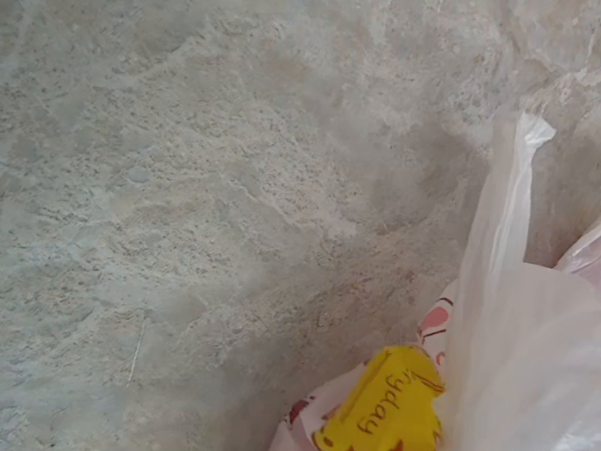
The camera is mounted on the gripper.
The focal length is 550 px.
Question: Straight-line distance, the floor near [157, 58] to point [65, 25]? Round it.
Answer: 3 cm

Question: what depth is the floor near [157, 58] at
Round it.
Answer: 21 cm

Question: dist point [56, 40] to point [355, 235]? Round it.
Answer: 15 cm

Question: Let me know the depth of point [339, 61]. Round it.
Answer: 26 cm

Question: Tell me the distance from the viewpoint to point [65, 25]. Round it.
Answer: 20 cm

